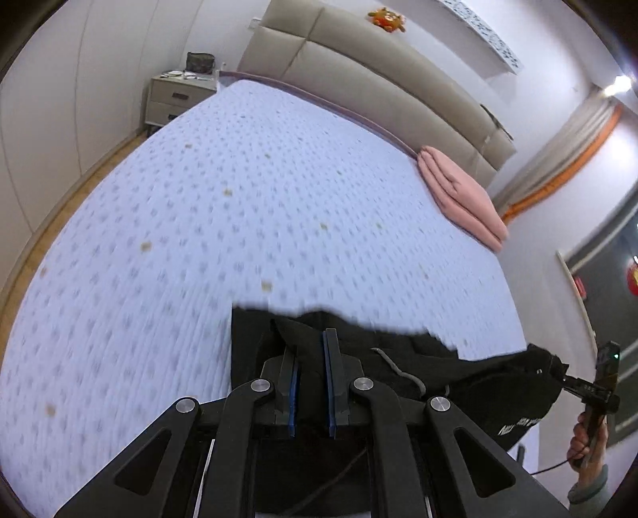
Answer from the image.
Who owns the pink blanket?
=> Can't tell from the photo.
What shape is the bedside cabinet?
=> It is boxy, with straight sides and a flat top.
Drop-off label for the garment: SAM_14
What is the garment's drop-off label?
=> SAM_14
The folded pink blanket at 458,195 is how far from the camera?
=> 39.4 inches
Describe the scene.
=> A bedroom is seen from above a bed with a pale patterned sheet and a padded headboard. A dark garment lies near the gripper, and a folded pink cloth rests at the side of the bed. A hand holding a black device is visible at the right.
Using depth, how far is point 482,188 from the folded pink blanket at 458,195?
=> 22.5 inches
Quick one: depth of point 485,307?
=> 31.1 inches
